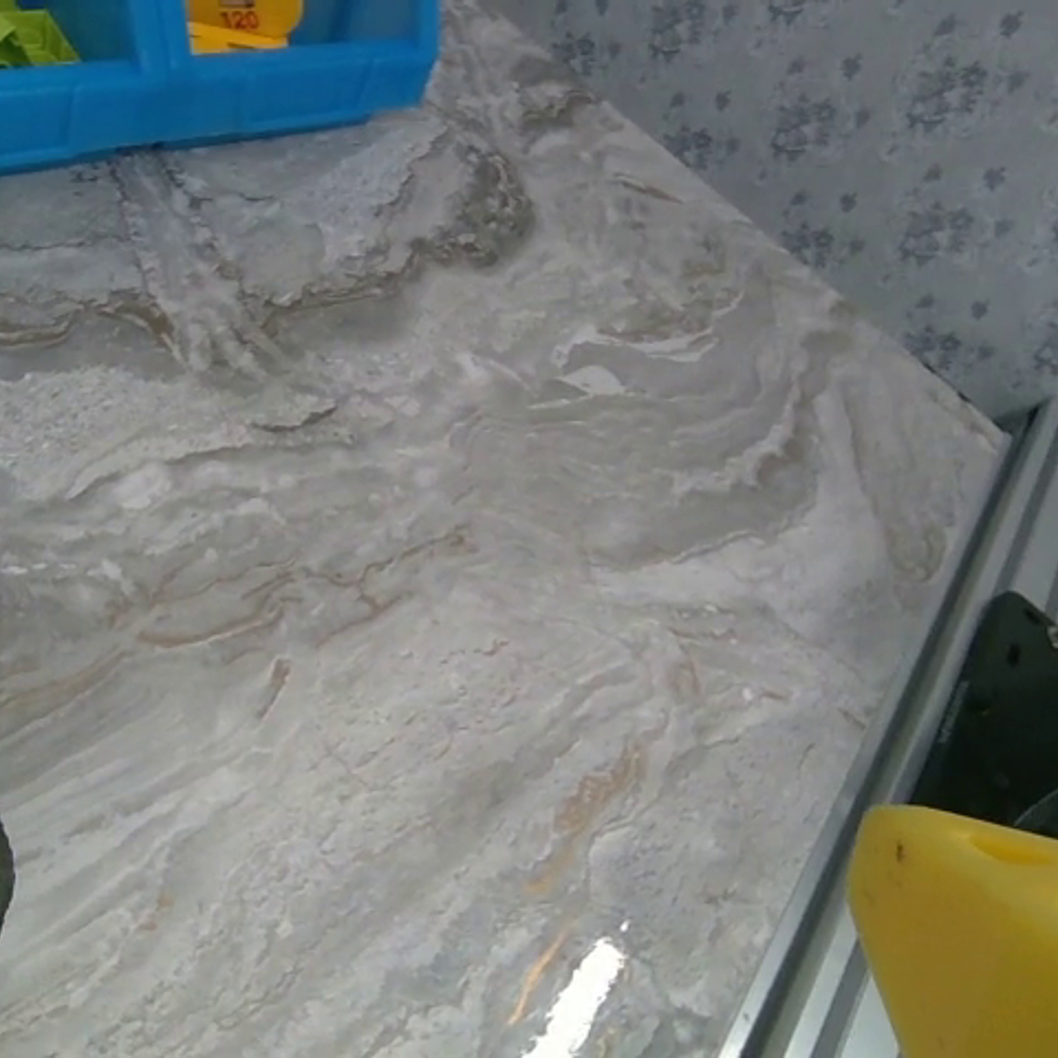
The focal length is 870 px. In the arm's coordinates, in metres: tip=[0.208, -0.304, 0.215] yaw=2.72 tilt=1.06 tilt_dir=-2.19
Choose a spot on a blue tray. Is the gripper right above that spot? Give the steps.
Blue tray: pixel (360, 56)
Where the gripper would land: (202, 1009)
Offset right in the picture ≈ 0.015 m
Offset up in the picture ≈ 0.406 m
Picture right, in the arm's axes = (cos(yaw), sin(yaw)) = (cos(2.72), sin(2.72)) = (-0.912, 0.409)
Picture up, in the arm's axes = (-sin(yaw), cos(yaw)) = (-0.409, -0.912)
Move = offset right × picture right + offset up × picture up = 0.015 × (-0.912, 0.409) + 0.406 × (-0.409, -0.912) = (-0.180, -0.364) m
Target = tip + move = (0.208, -0.304) + (-0.180, -0.364) = (0.028, -0.668) m
Distance to move = √((-0.180)² + (-0.364)²) = 0.406 m
Lined up (within 0.02 m)? 0.406 ≥ 0.02, so no
